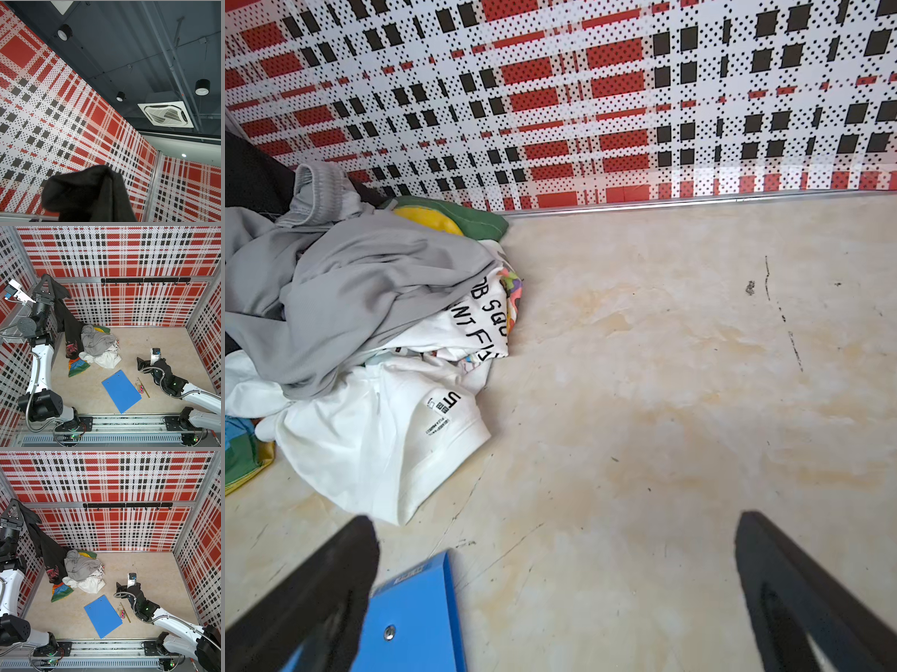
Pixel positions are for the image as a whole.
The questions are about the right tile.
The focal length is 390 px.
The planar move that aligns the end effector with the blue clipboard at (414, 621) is 10 cm left and 20 cm down.
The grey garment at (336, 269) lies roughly 34 cm from the fingertips.
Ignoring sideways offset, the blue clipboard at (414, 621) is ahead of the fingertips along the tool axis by 8 cm.
